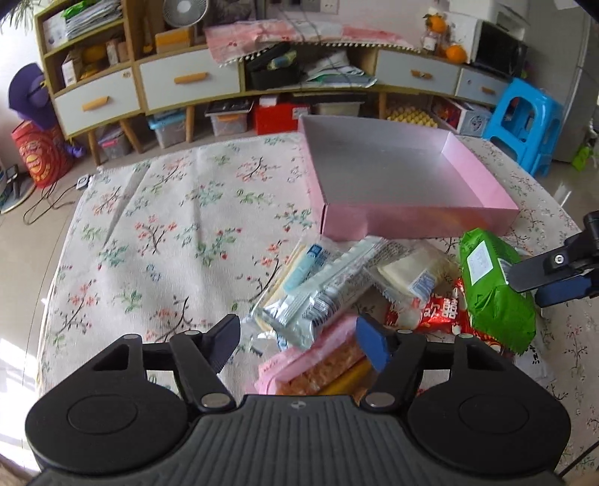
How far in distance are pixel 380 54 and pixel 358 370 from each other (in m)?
1.153

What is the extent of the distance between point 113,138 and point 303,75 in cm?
80.6

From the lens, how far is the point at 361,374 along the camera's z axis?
0.161 metres

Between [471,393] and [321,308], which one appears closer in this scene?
[471,393]

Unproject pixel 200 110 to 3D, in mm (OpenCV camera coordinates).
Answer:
(-384, -576, 960)

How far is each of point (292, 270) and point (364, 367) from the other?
0.092 metres

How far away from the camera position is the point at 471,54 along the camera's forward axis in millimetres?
845

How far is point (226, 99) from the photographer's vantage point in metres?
0.942

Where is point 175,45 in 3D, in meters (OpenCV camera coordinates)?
(-0.417, -0.718, 0.690)

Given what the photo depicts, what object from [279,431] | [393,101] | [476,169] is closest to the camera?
[279,431]

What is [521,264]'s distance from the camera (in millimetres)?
138

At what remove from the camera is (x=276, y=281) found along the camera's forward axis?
0.767 ft

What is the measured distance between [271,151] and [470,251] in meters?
0.281

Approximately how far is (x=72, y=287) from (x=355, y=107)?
46.26 inches

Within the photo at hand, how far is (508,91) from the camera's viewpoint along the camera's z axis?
912 mm

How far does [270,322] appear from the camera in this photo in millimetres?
172

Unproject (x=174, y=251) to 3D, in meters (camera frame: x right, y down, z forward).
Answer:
(-0.116, -0.003, 0.248)

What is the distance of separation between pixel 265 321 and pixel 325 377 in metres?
0.052

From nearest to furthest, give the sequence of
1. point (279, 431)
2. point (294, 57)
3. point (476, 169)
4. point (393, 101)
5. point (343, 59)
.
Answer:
point (279, 431)
point (476, 169)
point (294, 57)
point (343, 59)
point (393, 101)

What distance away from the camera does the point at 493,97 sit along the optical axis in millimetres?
1052

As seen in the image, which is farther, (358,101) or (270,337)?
(358,101)

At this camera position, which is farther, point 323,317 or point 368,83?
point 368,83

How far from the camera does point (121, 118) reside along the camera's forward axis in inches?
32.26
